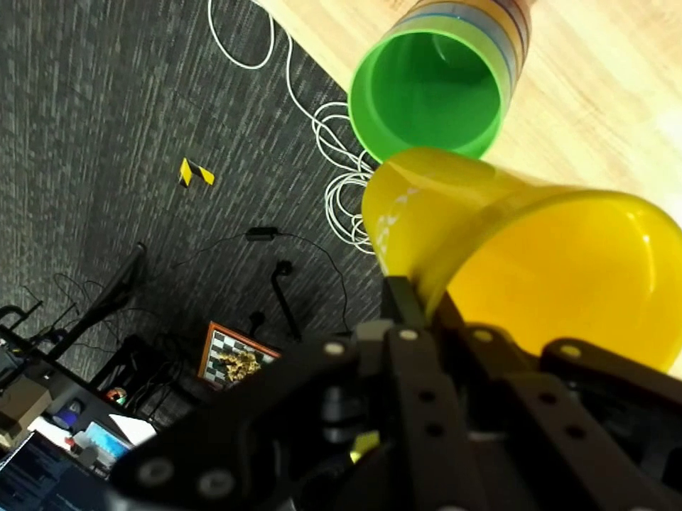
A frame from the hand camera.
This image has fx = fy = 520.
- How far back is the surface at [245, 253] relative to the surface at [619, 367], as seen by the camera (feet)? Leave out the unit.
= 7.3
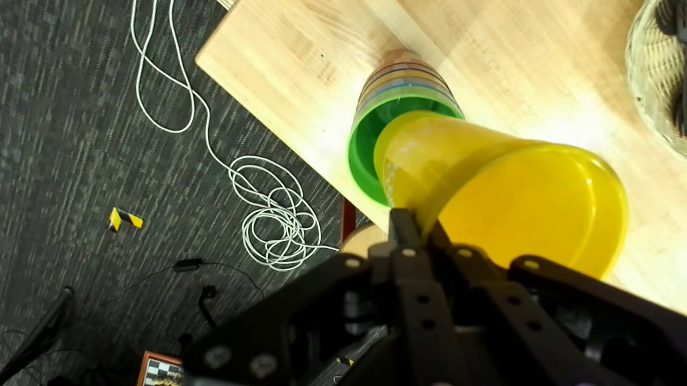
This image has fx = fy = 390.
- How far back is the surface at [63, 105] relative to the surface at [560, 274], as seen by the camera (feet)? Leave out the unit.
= 5.1
